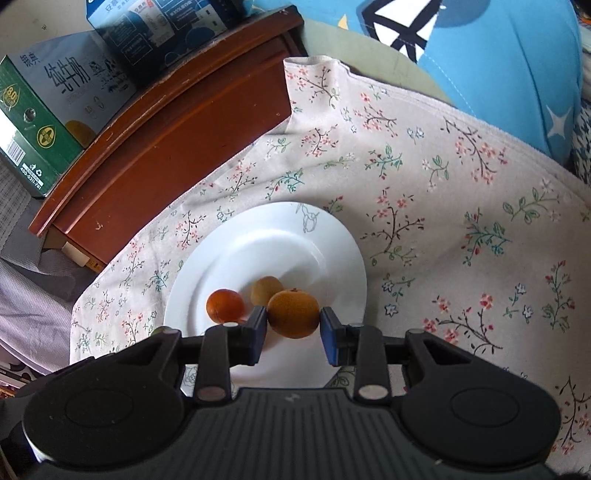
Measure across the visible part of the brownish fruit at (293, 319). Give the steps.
Actual size ≈ 2.7 cm
Edge pixels: (293, 289), (293, 338)
Size in the image = 338 - 289 = 49 px
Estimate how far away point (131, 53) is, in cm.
38.5
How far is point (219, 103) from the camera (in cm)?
31.2
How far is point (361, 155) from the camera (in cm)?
27.9
